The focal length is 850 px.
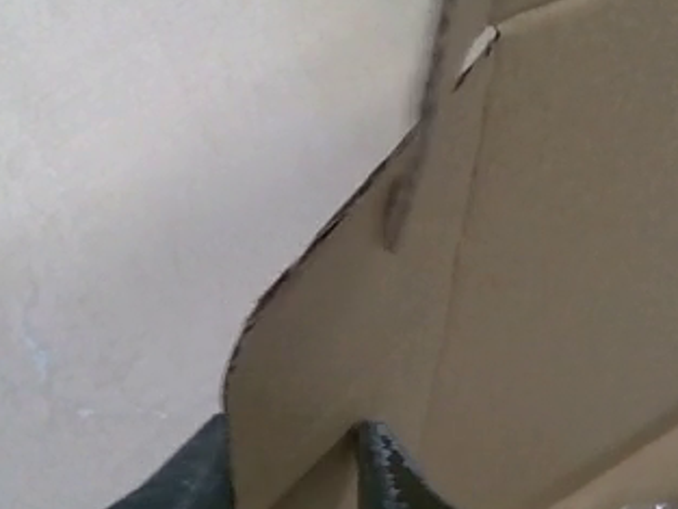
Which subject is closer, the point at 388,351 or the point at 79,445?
the point at 388,351

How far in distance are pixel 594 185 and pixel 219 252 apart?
0.218 meters

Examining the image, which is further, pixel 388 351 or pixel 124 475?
pixel 124 475

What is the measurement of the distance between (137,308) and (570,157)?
0.224 meters

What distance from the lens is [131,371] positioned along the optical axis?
32.1 centimetres

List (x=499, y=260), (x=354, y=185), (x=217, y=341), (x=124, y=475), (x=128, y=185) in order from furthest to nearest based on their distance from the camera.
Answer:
(x=354, y=185) > (x=128, y=185) > (x=217, y=341) > (x=124, y=475) > (x=499, y=260)

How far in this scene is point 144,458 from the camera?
30.6cm

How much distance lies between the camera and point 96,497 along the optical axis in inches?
11.65

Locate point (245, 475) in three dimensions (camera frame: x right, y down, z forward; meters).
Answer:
(-0.013, 0.032, 0.121)

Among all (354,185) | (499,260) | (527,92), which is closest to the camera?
(527,92)

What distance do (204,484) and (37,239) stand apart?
0.846 feet

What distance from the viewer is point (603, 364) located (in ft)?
0.769

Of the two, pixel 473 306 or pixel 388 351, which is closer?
pixel 388 351

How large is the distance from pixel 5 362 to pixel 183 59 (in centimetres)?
16.7

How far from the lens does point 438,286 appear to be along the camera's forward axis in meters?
0.147

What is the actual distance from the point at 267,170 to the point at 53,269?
0.103 meters

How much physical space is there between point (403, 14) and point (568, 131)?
0.320 metres

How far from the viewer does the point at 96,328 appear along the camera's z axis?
12.88 inches

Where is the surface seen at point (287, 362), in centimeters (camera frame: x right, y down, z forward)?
(-0.7, 1.5, 11.4)

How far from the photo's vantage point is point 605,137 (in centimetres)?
15.3

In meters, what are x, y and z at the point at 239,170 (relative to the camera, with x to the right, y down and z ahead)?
(-0.044, -0.037, 0.377)

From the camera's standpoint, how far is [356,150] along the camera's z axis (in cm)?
39.6

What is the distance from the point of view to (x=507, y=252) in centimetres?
15.9
